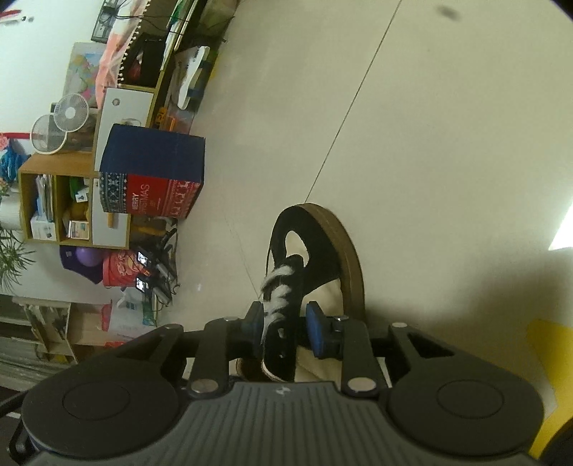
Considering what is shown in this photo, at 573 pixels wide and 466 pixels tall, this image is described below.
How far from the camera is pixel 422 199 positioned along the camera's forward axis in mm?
181

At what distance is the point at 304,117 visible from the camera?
323 mm

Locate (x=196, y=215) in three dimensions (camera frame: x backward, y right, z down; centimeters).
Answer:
(-76.9, -25.9, -8.1)

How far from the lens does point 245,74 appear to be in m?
0.538

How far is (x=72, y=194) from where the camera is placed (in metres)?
0.961

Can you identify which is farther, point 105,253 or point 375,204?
point 105,253

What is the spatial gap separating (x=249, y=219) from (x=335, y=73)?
26.2 centimetres

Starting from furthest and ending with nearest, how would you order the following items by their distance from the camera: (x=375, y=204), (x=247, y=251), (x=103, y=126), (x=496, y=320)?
(x=103, y=126) > (x=247, y=251) > (x=375, y=204) > (x=496, y=320)

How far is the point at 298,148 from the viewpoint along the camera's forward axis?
32.9 centimetres

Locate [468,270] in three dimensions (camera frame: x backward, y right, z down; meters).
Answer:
(-0.146, 0.124, 0.019)

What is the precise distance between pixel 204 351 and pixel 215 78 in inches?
39.24

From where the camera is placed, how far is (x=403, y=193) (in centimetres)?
19.6

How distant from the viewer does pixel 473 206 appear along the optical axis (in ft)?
0.473

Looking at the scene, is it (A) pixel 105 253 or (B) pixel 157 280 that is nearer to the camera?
(B) pixel 157 280

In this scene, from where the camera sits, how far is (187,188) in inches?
28.33

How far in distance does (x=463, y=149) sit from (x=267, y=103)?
35.9 cm

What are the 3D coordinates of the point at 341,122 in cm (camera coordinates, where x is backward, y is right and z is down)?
(-26.2, 6.4, -12.9)

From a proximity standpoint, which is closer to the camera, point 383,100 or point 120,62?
point 383,100

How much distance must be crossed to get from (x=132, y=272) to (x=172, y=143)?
3.129 ft

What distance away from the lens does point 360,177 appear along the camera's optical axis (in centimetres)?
23.8

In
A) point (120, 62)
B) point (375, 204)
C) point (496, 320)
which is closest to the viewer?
point (496, 320)

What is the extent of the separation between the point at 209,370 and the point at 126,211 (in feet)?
2.748

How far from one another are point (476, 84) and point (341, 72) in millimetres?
172
